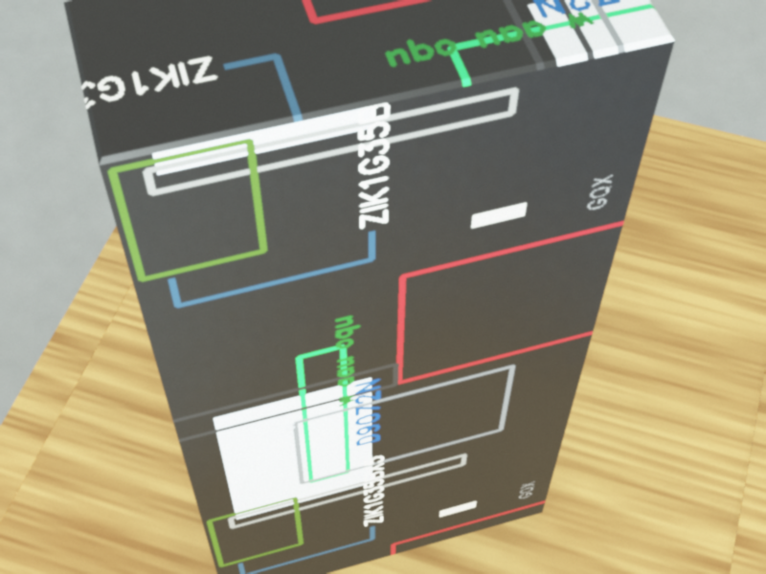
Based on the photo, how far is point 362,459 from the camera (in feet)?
0.956

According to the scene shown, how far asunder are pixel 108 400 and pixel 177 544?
0.180ft

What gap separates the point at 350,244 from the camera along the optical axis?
219 mm

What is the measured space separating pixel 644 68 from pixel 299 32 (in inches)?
2.31

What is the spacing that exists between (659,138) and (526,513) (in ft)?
0.532

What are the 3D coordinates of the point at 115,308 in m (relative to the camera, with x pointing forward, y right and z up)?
(0.396, -0.089, -0.007)

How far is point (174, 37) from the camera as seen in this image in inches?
7.78

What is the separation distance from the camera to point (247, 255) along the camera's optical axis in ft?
0.696

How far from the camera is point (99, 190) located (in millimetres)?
2024

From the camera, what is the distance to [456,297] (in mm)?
244

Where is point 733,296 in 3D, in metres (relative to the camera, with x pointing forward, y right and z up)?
(0.401, 0.118, -0.003)

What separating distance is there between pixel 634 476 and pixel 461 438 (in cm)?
8.8

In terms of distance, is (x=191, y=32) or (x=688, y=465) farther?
(x=688, y=465)

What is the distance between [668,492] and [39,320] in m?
1.638

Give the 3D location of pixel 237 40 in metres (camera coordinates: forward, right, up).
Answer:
(0.197, -0.024, 0.041)

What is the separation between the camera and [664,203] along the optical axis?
42.4 centimetres

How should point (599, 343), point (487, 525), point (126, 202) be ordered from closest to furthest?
point (126, 202), point (487, 525), point (599, 343)

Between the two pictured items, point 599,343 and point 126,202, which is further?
point 599,343

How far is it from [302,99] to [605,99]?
54 mm

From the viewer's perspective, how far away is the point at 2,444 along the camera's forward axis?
14.47 inches

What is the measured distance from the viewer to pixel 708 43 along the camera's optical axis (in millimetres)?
2234

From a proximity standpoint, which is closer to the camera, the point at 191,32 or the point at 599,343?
the point at 191,32

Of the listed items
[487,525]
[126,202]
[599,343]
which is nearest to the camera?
[126,202]
